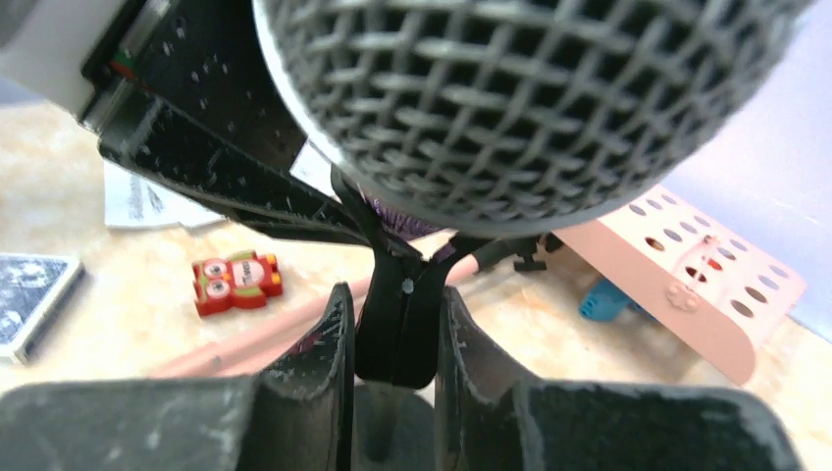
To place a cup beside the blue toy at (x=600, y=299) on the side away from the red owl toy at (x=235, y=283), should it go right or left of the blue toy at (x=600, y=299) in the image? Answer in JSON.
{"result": "right"}
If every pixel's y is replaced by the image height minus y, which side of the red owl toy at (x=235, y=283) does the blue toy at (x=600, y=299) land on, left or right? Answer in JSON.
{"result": "right"}
